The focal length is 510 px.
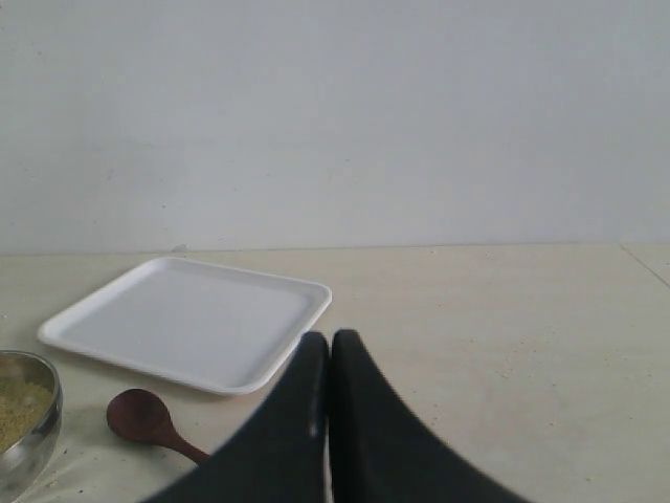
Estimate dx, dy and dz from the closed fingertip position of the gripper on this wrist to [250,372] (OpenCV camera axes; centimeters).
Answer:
(-7.3, 9.6, 34.7)

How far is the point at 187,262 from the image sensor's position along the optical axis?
25.79 inches

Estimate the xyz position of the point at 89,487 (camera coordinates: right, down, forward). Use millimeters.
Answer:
(-167, 177, 358)

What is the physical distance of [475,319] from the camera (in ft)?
1.781

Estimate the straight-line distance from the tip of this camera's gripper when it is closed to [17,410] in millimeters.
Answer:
344

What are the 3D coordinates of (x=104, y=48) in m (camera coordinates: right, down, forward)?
(-0.263, -0.209, 0.599)

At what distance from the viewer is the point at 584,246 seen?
0.700 m

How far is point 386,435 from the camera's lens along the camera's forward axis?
2.98 inches

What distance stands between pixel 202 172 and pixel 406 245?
0.290 meters

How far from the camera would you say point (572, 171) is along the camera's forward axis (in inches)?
26.12

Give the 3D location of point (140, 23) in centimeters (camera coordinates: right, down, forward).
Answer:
(-21.6, -23.3, 58.7)

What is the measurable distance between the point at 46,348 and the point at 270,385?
0.232 m

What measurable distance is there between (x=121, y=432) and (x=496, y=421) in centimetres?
28.9

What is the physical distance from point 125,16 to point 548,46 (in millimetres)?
480

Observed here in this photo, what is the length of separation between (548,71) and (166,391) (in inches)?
21.08

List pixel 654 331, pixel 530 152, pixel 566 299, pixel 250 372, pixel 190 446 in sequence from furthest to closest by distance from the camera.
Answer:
pixel 530 152, pixel 566 299, pixel 654 331, pixel 250 372, pixel 190 446

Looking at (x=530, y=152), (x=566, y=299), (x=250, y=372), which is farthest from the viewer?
(x=530, y=152)

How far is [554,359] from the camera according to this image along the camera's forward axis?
0.479 meters

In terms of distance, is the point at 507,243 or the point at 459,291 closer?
the point at 459,291

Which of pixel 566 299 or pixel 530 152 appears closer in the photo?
pixel 566 299

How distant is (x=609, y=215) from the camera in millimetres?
692

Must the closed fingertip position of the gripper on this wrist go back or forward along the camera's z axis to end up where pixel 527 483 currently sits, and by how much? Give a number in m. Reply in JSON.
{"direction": "forward", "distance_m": 0.236}

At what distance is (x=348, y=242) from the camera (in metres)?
0.709

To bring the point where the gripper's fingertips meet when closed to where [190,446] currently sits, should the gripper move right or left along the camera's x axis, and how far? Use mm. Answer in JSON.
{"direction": "left", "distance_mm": 105}

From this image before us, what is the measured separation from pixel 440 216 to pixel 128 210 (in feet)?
1.364

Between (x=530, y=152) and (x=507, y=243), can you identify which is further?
(x=507, y=243)

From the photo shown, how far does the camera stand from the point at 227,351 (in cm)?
49.7
